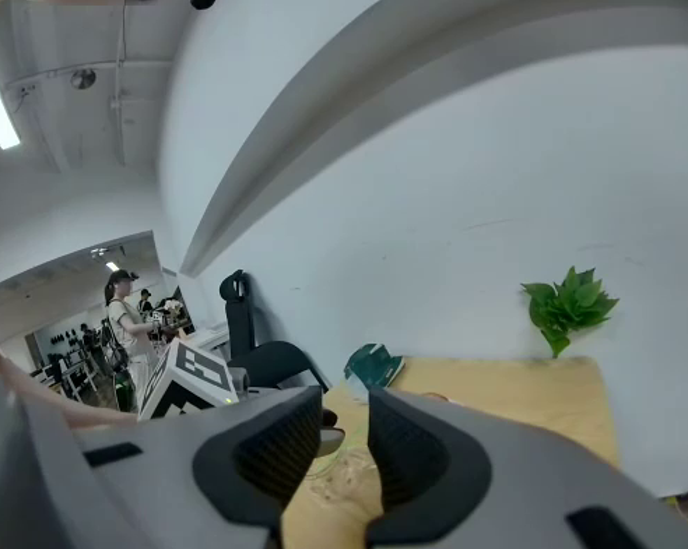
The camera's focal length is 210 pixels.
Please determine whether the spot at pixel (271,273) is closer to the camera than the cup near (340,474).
no
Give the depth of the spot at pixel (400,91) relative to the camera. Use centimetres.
39.9
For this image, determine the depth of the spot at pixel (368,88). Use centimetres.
44.1
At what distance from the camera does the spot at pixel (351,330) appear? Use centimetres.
72.9
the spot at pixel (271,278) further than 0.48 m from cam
yes
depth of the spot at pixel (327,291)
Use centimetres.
75.5
